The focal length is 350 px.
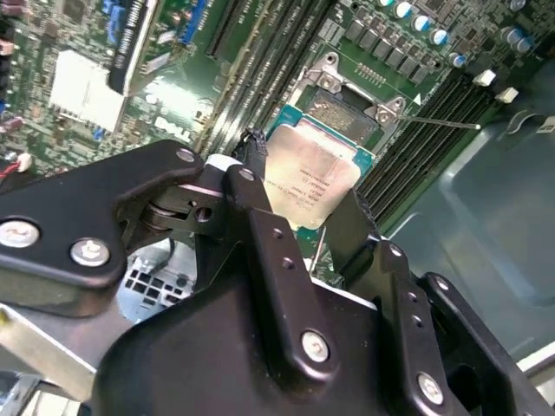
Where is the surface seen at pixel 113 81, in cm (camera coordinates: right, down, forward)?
(-8.0, -6.1, 16.7)

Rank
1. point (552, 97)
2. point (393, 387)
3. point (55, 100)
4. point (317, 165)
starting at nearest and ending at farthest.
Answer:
1. point (393, 387)
2. point (317, 165)
3. point (552, 97)
4. point (55, 100)

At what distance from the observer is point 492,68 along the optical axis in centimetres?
21.6

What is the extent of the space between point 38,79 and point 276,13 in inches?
6.62

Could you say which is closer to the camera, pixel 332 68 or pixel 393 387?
pixel 393 387

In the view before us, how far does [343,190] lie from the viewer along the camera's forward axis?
0.515 ft

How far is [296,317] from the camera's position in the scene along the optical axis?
0.067 metres

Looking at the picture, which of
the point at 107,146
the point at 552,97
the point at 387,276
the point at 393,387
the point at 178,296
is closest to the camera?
the point at 393,387

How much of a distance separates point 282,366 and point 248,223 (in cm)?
3.9

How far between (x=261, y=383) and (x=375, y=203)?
0.767 feet

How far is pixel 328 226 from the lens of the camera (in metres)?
0.162

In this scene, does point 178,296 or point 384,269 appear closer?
point 384,269

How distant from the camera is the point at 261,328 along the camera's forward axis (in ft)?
0.226

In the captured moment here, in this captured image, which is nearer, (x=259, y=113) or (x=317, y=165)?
(x=317, y=165)

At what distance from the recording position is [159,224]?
10.4 cm

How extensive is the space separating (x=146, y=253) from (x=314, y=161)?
0.796ft

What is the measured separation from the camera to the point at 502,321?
16.8 cm

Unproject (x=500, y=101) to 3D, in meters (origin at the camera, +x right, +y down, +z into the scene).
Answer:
(0.148, -0.068, 0.224)

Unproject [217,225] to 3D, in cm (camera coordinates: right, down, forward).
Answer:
(-1.9, 0.7, 11.1)

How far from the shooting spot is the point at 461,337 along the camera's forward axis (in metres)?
0.099

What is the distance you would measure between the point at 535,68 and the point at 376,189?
0.418 feet

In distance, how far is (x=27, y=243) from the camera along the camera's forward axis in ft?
0.192

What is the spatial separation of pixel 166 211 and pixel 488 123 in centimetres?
23.7
